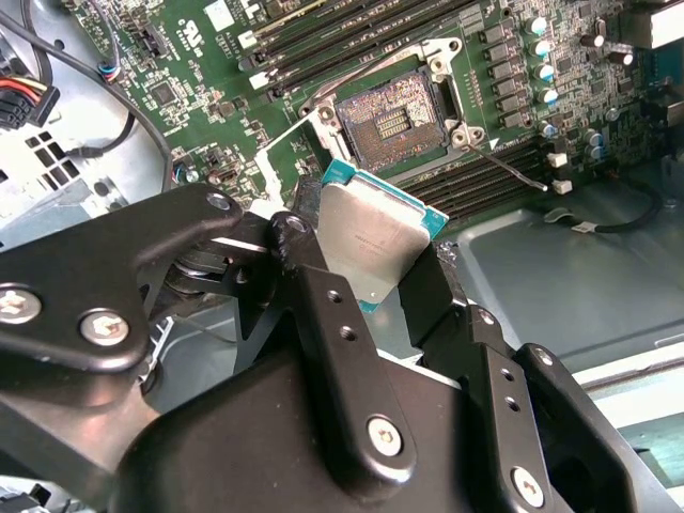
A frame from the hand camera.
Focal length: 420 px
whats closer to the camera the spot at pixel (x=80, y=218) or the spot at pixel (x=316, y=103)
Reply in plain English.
The spot at pixel (x=80, y=218) sits closer.
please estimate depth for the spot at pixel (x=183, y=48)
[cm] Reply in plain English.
The spot at pixel (x=183, y=48) sits about 24.2 centimeters away.
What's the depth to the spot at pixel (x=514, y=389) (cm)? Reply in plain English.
The spot at pixel (x=514, y=389) sits about 9.0 centimeters away.
